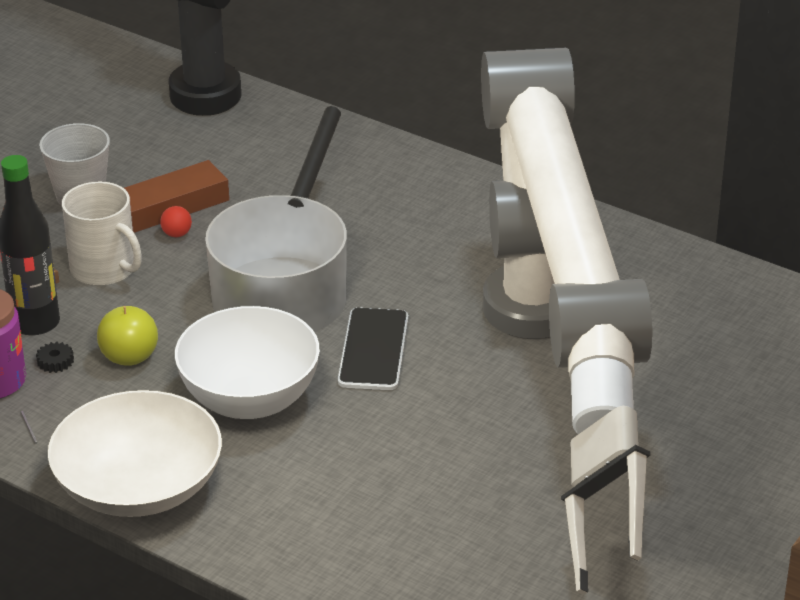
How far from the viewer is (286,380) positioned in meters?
2.590

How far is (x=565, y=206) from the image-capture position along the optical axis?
248.0 centimetres

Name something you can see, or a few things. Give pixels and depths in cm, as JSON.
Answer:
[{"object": "bottle", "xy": [27, 252], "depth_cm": 259.8}, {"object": "ball", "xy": [176, 221], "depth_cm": 280.4}]

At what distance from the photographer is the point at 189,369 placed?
8.415 ft

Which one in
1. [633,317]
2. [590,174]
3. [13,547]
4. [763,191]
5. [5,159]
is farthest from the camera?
[590,174]

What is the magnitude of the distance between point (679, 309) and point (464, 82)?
1.782 meters

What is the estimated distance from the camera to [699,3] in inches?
183.61

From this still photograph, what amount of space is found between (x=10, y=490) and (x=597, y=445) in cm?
66.1

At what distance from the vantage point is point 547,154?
2.525 meters

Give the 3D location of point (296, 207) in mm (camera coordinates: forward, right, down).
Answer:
(2742, -128, -114)

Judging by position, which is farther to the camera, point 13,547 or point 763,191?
point 763,191

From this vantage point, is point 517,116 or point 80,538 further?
point 80,538

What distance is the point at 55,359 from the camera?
2.615 m

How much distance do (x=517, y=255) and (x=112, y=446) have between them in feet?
1.716

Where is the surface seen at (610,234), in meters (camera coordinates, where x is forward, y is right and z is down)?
(2.832, 0.269, -0.084)

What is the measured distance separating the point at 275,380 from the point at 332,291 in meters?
0.139

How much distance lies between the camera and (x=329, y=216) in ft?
8.916

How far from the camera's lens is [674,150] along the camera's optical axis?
422.3cm
